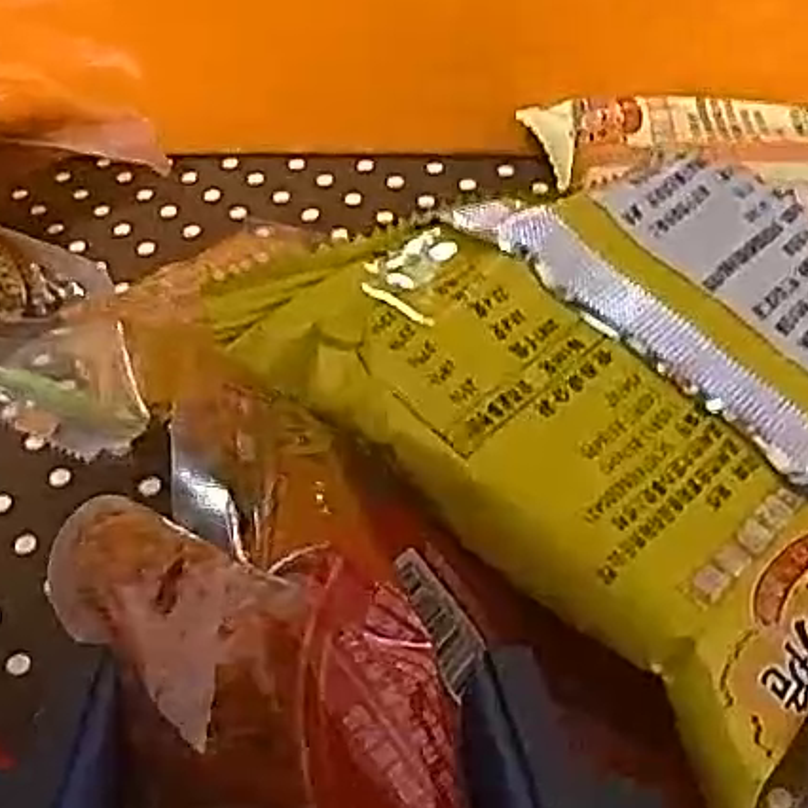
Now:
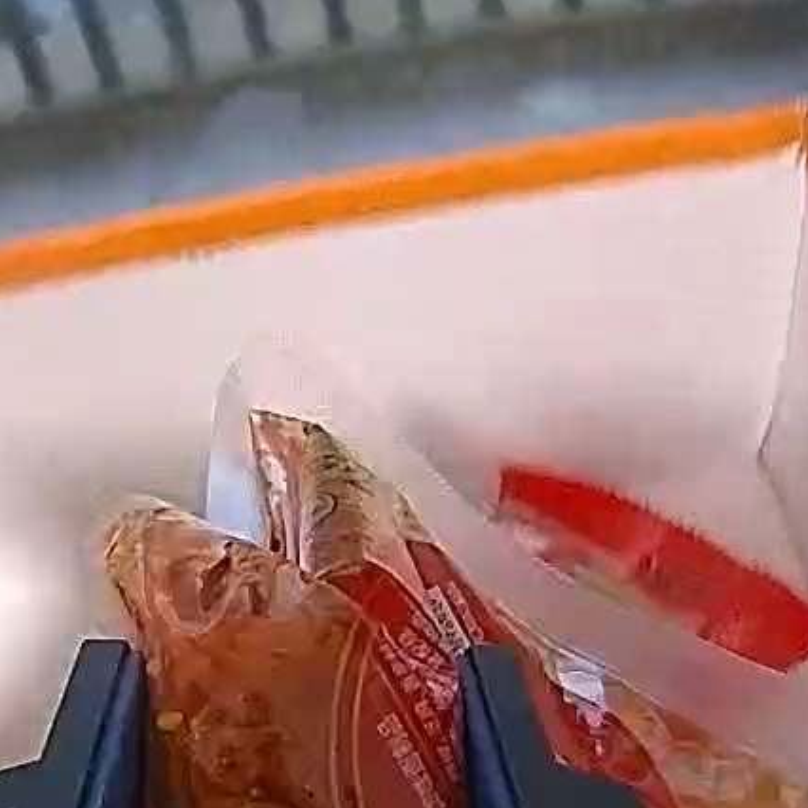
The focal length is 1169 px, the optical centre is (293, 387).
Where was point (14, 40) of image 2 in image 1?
out of view
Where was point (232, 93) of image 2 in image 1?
out of view
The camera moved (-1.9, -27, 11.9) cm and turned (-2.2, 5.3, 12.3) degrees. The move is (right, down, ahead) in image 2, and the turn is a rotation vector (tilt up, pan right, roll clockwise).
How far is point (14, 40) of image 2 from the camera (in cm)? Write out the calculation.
In image 1: out of view, so can't triangulate
Depth ≈ 53.6 cm
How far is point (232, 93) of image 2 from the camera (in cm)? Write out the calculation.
In image 1: out of view, so can't triangulate
Depth ≈ 55.8 cm
